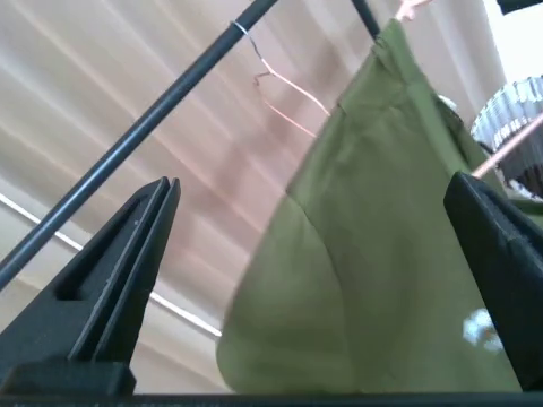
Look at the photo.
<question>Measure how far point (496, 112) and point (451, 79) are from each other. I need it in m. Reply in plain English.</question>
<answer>It comes to 0.257m.</answer>
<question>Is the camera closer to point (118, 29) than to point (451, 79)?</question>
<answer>Yes.</answer>
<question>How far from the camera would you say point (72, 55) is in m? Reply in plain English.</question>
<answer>Maybe 0.646m.</answer>
